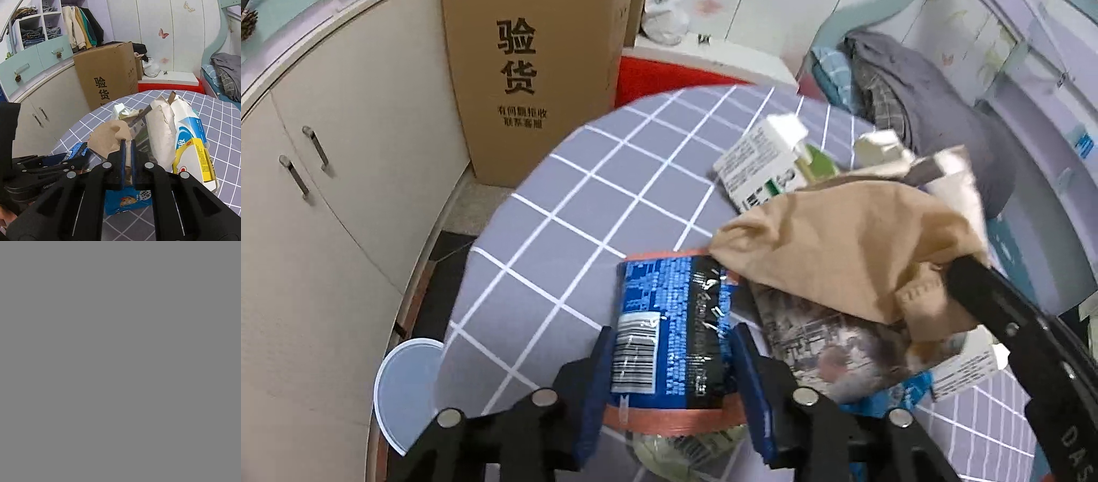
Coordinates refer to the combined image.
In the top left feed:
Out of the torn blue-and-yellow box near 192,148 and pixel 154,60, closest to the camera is the torn blue-and-yellow box near 192,148.
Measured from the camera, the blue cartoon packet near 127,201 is 13.5 centimeters away.
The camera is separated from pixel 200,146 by 13.4 centimeters.
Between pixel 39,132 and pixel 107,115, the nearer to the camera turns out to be pixel 107,115.
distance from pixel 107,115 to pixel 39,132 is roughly 65.7 centimeters
